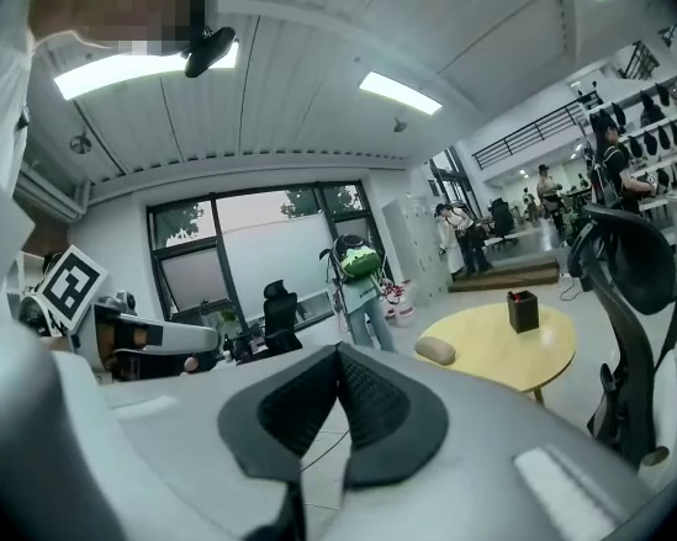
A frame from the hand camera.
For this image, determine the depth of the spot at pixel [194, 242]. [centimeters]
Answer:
207.1 centimeters
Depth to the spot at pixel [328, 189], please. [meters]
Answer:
3.149 meters
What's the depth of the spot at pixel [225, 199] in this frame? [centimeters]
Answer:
233.6 centimeters
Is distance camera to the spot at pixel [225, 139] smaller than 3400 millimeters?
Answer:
yes
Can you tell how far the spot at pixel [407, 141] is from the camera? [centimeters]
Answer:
289.3 centimeters
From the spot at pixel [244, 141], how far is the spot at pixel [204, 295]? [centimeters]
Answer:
203.2 centimeters
